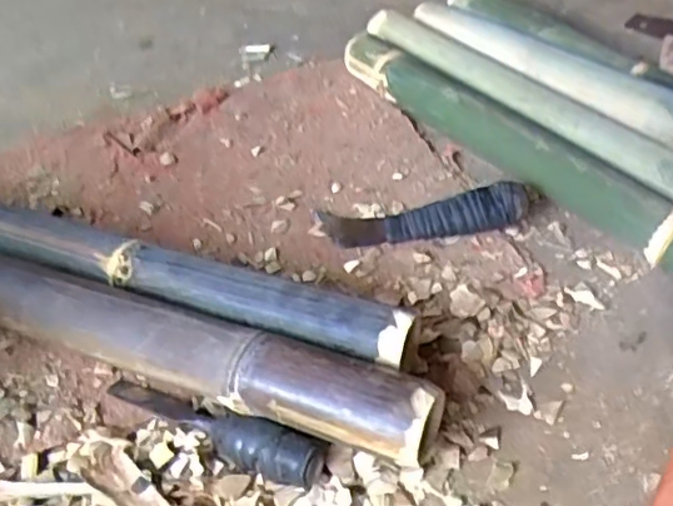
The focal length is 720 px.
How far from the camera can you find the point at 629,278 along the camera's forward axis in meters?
0.632

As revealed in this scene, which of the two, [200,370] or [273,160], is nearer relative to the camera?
[200,370]

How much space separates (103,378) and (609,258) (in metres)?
0.458

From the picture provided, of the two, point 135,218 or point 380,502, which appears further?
point 135,218

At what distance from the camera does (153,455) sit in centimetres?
53.8

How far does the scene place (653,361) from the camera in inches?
22.61

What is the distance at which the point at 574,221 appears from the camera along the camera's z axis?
2.240 ft

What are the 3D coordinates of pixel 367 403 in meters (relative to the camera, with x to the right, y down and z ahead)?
(0.021, 0.103, 0.487)

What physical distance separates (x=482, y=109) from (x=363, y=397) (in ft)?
1.235

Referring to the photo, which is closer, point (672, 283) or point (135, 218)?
point (672, 283)

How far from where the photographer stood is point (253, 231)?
718mm

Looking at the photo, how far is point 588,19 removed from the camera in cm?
93.9

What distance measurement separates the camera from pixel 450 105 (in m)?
0.761

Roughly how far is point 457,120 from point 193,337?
14.99 inches

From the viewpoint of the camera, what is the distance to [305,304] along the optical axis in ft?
1.826

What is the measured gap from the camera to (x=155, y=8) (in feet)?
3.616

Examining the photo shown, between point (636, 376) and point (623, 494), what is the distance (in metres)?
0.106

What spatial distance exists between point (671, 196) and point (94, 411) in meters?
0.525

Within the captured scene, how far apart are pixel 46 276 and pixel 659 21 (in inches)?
30.94

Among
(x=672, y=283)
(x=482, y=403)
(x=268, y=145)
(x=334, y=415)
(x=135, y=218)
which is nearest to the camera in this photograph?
(x=334, y=415)

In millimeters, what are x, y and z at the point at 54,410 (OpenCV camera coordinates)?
(-229, 127, 579)

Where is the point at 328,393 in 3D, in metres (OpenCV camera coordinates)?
(-0.006, 0.098, 0.495)

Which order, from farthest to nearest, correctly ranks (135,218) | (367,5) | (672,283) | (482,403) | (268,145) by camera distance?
(367,5) → (268,145) → (135,218) → (672,283) → (482,403)
